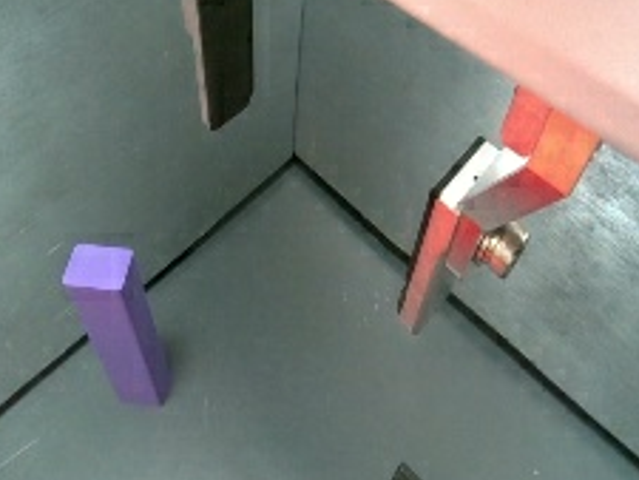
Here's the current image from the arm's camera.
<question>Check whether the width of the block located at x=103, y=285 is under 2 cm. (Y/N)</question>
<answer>N</answer>
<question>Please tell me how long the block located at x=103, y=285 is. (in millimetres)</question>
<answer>Around 98 mm</answer>
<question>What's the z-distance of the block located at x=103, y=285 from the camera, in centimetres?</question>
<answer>Around 22.5 cm</answer>
